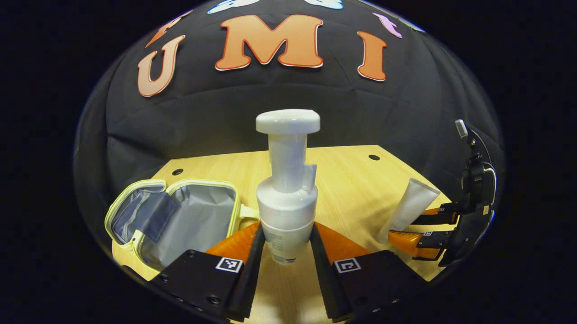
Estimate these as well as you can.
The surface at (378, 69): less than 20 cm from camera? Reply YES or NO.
NO
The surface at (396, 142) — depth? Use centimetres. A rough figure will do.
69 cm
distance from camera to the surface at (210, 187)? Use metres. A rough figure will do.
0.35 m
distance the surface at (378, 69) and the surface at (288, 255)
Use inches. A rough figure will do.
31 in
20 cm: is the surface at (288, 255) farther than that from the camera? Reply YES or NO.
NO
